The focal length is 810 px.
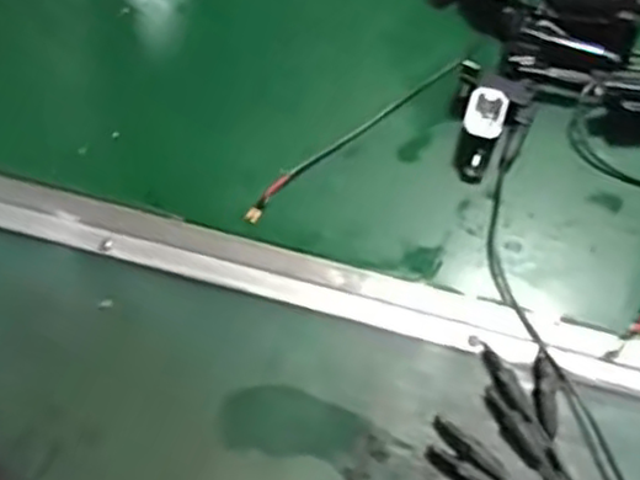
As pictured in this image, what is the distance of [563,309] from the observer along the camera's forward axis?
1.756ft

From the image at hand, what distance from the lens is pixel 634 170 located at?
0.584 meters

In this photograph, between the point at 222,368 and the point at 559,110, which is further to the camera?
the point at 559,110

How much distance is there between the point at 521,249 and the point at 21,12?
2.076 ft

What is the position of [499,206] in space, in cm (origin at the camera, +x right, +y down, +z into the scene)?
(13.0, -2.5, 57.1)

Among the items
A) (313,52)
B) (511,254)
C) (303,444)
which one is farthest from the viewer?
(313,52)

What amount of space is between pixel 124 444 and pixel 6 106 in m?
0.530

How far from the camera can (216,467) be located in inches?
19.68

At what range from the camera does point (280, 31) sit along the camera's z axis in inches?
25.91

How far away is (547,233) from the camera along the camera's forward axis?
0.563 m

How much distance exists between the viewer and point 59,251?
1.901 feet

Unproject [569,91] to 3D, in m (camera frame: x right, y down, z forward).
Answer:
(0.189, -0.112, 0.592)

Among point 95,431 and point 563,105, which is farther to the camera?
point 563,105

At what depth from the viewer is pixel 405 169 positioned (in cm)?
59.3

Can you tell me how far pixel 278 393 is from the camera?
52.0cm

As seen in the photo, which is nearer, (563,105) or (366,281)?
(366,281)

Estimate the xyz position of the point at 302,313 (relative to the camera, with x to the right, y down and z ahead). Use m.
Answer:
(-0.011, 0.048, 0.543)

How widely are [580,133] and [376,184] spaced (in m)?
0.163

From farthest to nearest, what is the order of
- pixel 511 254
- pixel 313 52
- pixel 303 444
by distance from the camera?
pixel 313 52 > pixel 511 254 > pixel 303 444

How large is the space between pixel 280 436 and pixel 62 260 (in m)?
0.200

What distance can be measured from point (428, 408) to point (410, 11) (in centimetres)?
33.7

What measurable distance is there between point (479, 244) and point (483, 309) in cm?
5.5

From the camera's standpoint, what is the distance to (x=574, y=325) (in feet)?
1.738
